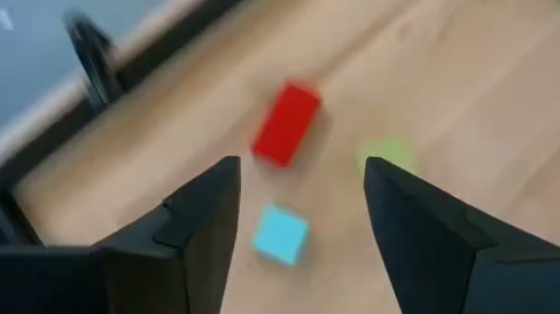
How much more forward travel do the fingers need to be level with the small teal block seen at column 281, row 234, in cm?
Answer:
Counting only the direction the gripper points, the small teal block seen at column 281, row 234 is ahead of the jaw tips by 10.5 cm.
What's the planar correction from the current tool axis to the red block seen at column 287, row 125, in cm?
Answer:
To center the red block seen at column 287, row 125 on the tool axis, the gripper moves 0.3 cm left and 4.3 cm down.
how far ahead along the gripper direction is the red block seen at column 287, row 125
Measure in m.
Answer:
Measured along the approach axis, the fingertips are short of the red block seen at column 287, row 125 by 0.145 m.
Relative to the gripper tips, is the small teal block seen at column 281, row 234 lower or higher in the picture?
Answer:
In the picture, the small teal block seen at column 281, row 234 appears lower than the gripper tips.
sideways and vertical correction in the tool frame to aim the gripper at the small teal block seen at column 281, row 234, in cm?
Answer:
To line the gripper up with the small teal block seen at column 281, row 234 in its own frame, it should move 0.7 cm left and 10.4 cm down.
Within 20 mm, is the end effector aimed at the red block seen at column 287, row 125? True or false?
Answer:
False
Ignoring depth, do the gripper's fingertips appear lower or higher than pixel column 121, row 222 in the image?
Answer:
The gripper's fingertips are higher in the image.
